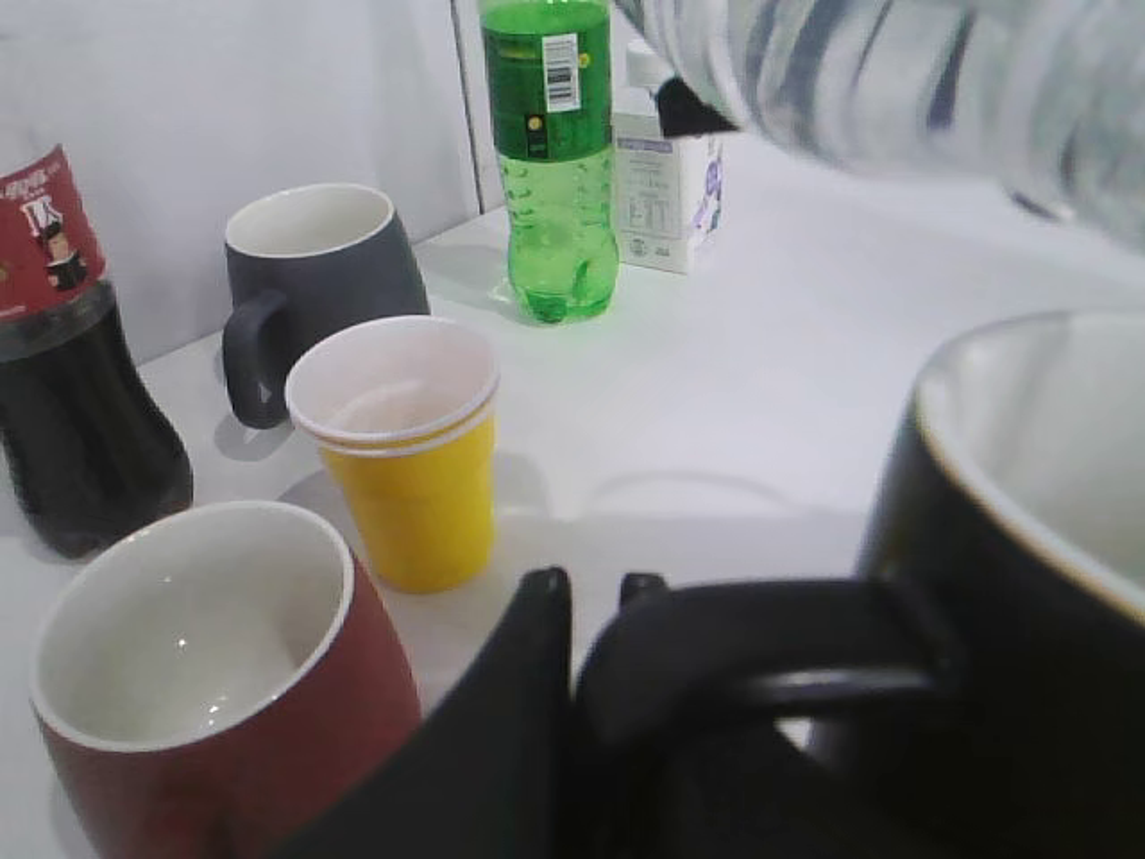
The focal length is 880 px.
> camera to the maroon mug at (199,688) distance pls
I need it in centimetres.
25.5
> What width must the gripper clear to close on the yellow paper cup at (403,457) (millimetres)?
58
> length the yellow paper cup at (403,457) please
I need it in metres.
0.099
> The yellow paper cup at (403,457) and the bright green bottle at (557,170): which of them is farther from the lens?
bright green bottle
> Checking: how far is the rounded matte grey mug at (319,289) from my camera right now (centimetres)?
38.2
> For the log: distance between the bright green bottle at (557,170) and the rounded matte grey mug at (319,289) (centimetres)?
13.0
